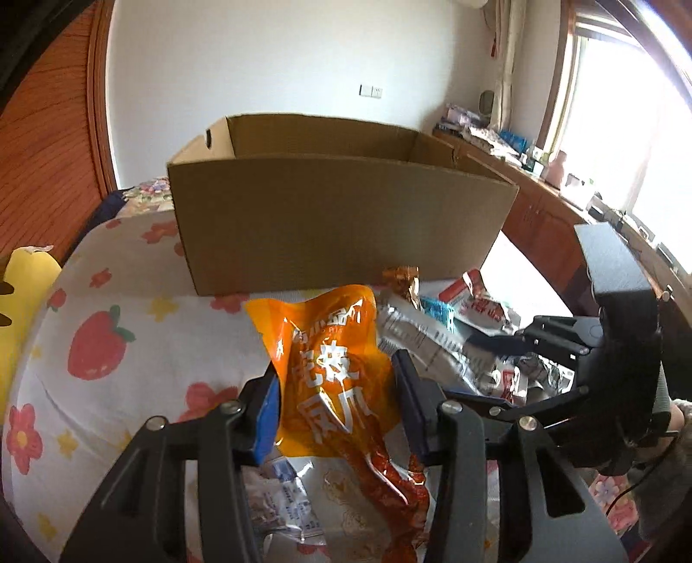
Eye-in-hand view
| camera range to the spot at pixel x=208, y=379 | 0.155 m. |
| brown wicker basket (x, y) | Not in view. |
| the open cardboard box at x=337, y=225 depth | 0.190 m. |
